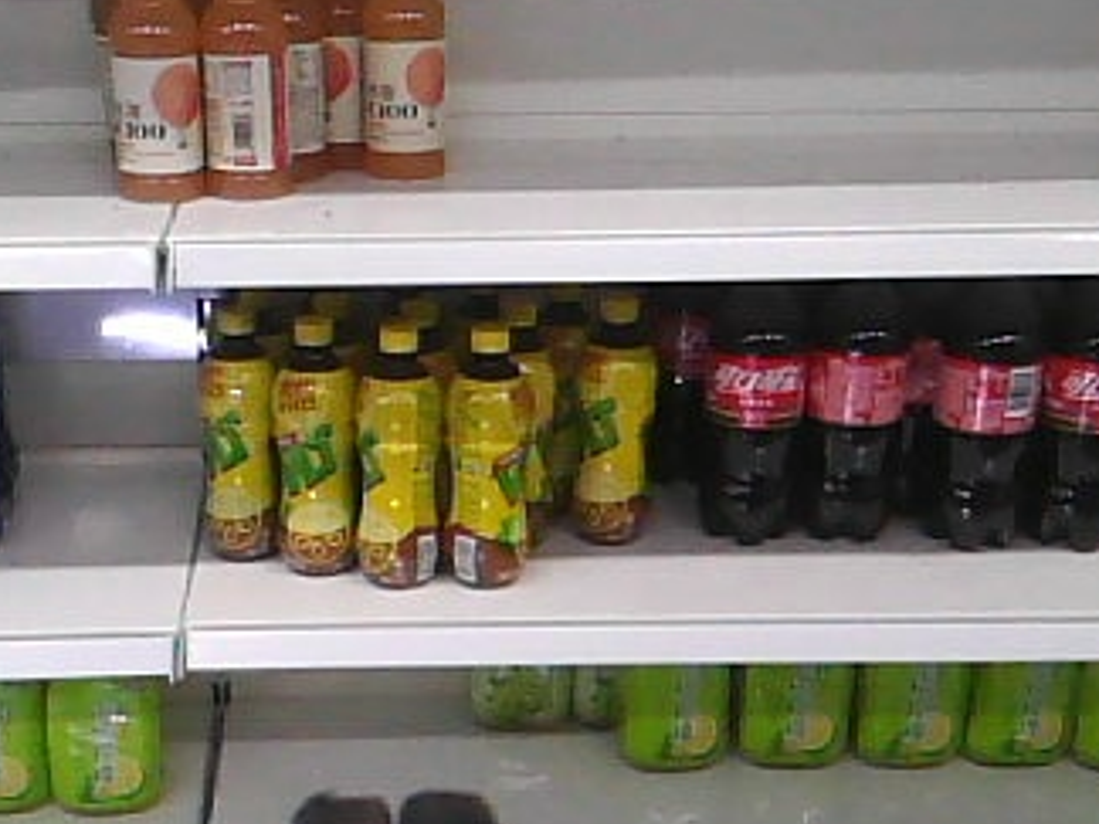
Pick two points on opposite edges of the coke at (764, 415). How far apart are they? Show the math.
Actual size ≈ 7.2 cm
Edge pixels: (707, 409), (798, 419)
Apparent size = √((798 - 707)² + (419 - 409)²) = 92 px
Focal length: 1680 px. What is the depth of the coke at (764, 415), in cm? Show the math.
Distance from the camera = focal length × actual size / apparent size = 1680 × 7.2 / 92 = 131.5 cm
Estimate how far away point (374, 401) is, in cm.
125.3
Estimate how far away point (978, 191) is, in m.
1.24
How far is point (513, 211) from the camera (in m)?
1.20
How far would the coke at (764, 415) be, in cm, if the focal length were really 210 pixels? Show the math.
Distance from the camera = focal length × actual size / apparent size = 210 × 7.2 / 92 = 16.4 cm
